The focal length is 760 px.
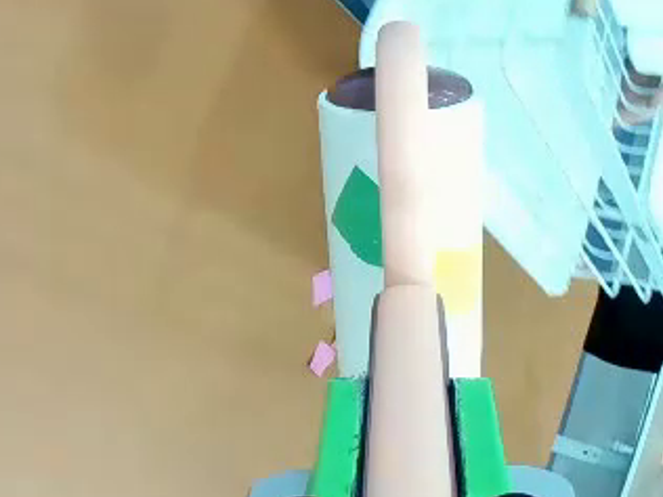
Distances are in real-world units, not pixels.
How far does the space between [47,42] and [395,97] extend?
0.30 metres

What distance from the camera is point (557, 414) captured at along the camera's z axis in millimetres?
1054

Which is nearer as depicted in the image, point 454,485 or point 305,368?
point 454,485

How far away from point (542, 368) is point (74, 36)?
0.77 metres

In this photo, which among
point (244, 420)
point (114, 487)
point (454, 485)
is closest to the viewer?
point (454, 485)

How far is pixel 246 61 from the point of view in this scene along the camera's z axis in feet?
1.63

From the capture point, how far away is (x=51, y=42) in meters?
0.39

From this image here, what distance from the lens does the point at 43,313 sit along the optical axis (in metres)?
0.41

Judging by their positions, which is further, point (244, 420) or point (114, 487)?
point (244, 420)

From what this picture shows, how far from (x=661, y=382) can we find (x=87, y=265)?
1774 mm

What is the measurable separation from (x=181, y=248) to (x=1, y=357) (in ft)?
0.45

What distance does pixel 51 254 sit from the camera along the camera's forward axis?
1.359 feet

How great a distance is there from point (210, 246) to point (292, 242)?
81 millimetres

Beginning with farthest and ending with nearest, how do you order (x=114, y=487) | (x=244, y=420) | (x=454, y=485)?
(x=244, y=420)
(x=114, y=487)
(x=454, y=485)

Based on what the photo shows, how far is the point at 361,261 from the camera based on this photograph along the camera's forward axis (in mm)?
182

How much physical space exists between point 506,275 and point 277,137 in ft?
1.33

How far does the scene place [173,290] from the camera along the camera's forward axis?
486mm

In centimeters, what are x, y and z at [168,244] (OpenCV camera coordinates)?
(-10.3, -0.2, 47.5)

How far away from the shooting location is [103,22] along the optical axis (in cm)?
41.0

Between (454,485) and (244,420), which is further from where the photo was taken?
(244,420)

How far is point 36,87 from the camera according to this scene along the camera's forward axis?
387mm

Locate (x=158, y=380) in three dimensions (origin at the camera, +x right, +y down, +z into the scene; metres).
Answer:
(-0.114, 0.087, 0.488)

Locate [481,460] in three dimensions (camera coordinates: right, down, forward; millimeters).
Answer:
(23, 34, 117)
